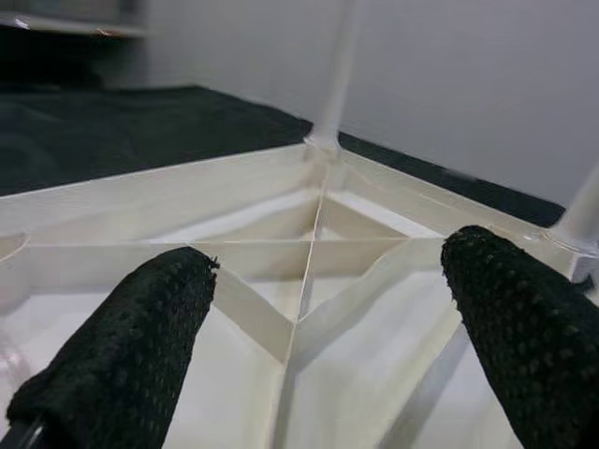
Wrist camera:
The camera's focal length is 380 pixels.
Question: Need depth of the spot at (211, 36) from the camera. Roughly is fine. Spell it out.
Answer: Thirty-five inches.

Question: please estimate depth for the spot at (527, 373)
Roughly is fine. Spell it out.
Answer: Three inches.

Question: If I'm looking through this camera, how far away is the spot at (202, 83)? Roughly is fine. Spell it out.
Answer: Thirty-six inches.

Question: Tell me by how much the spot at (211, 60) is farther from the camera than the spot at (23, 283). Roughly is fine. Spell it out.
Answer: Twenty-eight inches.

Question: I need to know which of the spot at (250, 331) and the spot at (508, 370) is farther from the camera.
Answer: The spot at (250, 331).

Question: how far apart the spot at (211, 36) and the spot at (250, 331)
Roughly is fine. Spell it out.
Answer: Thirty-four inches.

